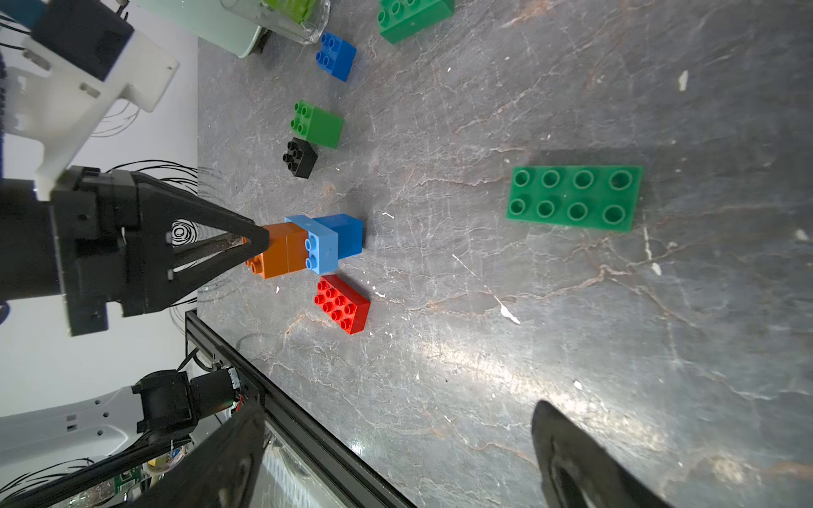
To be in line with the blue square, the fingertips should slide 6.4 cm to the left.
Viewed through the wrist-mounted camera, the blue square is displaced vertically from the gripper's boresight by 12.6 cm up.
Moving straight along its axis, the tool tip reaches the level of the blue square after 27.5 cm.
